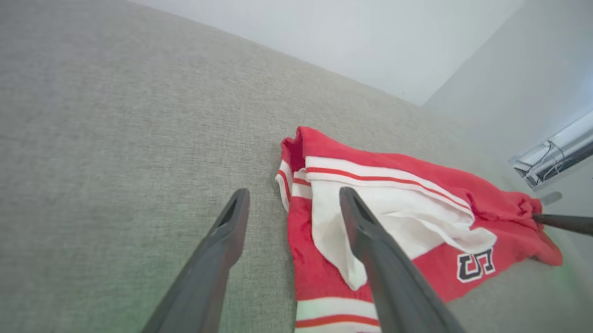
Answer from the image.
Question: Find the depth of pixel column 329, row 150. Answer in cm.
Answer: 17.4 centimetres

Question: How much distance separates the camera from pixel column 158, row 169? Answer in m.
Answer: 0.137 metres

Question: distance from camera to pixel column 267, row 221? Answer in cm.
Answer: 14.4 centimetres

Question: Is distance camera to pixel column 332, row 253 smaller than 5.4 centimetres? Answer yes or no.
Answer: no

